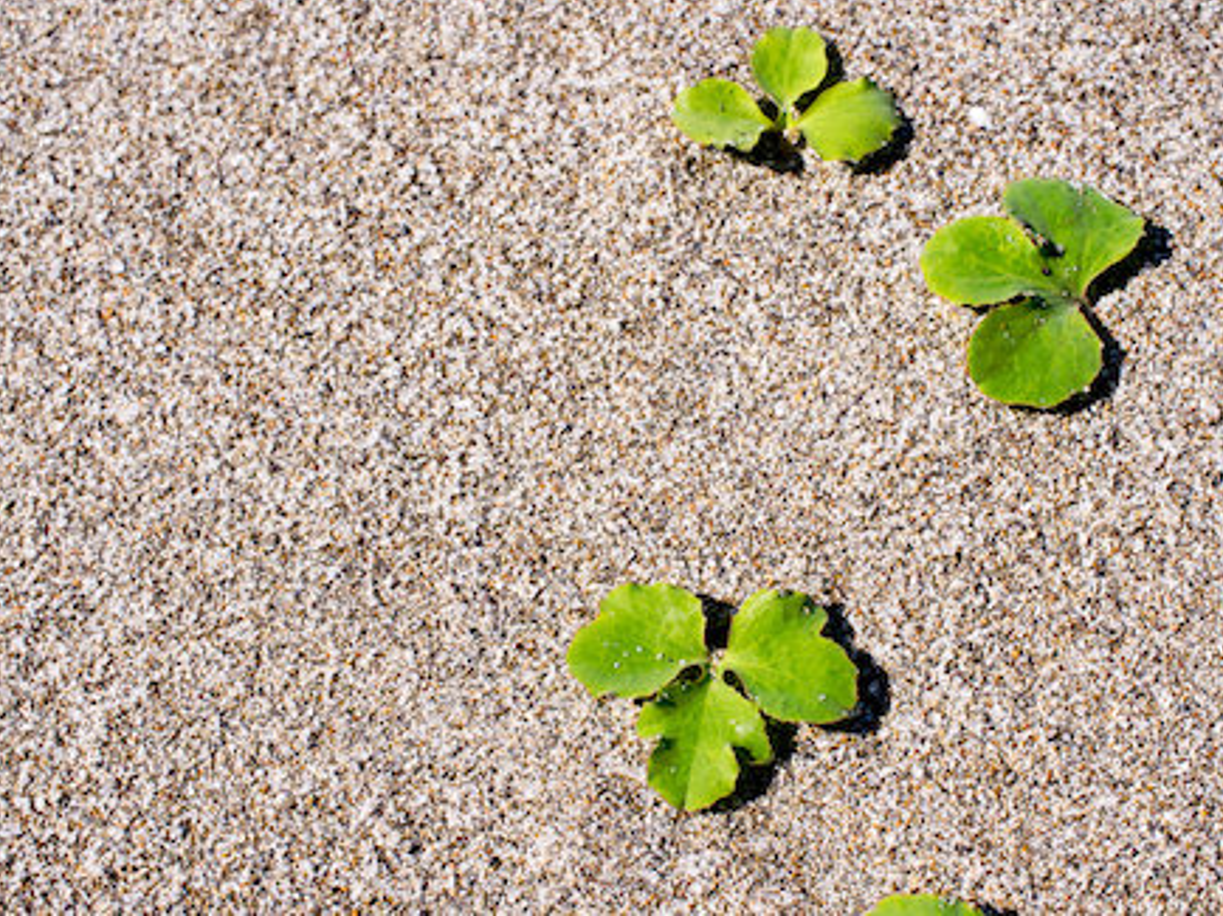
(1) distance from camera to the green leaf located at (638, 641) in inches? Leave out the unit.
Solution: 16
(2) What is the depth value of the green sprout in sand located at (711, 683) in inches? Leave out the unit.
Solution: 17
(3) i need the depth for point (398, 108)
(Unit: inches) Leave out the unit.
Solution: 18
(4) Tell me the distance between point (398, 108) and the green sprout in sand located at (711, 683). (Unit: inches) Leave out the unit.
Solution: 6
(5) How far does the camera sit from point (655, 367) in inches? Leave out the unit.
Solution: 17
